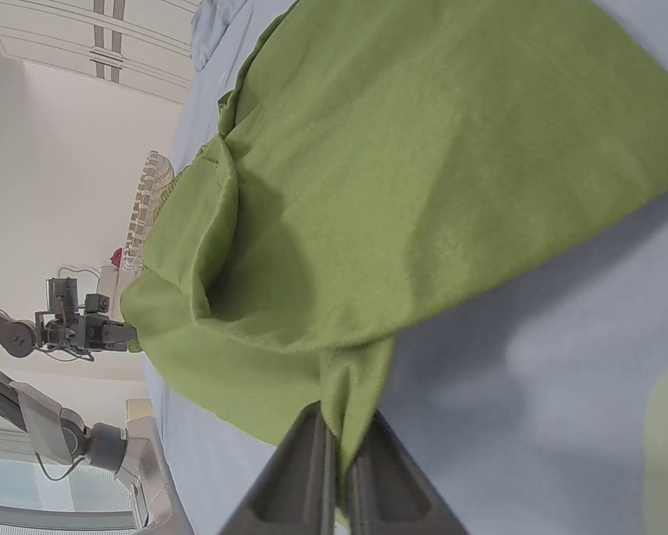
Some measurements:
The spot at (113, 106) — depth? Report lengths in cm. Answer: about 187.1cm
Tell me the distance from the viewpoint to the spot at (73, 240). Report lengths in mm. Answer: about 2288mm
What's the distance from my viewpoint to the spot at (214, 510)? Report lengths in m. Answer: about 0.195m
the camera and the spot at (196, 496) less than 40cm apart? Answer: yes
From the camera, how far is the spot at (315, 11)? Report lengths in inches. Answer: about 5.8in
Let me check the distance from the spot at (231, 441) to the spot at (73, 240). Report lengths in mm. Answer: about 3197mm
